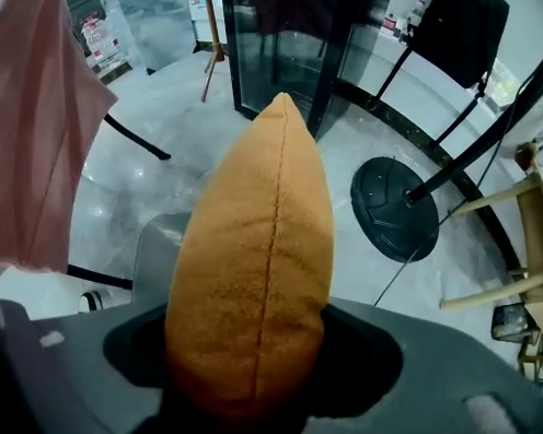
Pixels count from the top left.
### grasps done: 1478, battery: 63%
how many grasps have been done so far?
1478 grasps have been done so far.

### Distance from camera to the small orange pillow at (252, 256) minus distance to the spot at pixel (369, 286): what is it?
-15.5 in.

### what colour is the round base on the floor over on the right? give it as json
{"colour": "black"}

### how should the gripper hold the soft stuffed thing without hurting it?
squeeze it gently but firmly around the middle, since it's soft and will squash, and avoid pulling on the seam.

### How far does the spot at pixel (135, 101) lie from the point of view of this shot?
27.3 in.

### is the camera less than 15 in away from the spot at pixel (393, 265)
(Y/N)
N.

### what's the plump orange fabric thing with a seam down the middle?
a small stuffed cushion

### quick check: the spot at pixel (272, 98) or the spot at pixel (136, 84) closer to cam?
The spot at pixel (272, 98).

